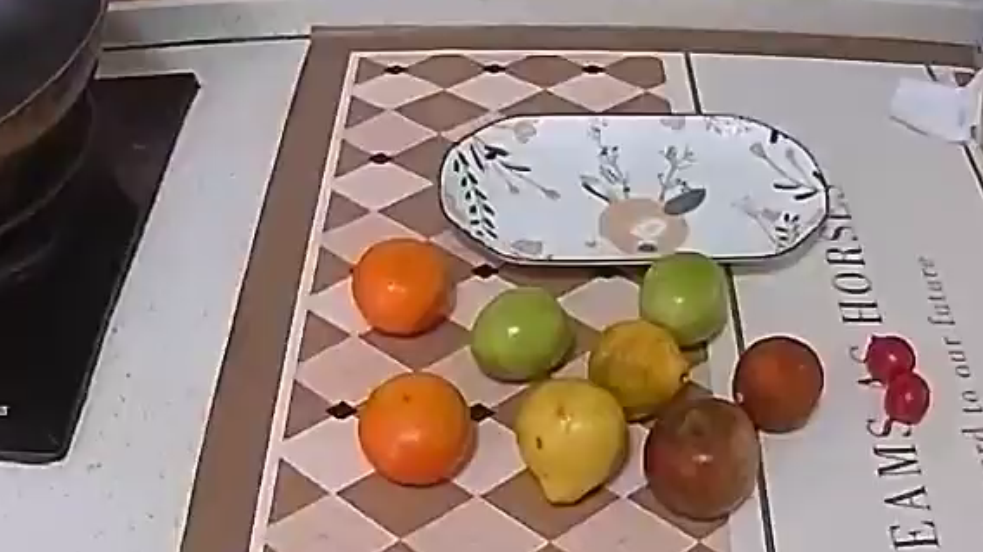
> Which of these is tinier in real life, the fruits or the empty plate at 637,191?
fruits
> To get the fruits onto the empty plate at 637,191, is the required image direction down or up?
up
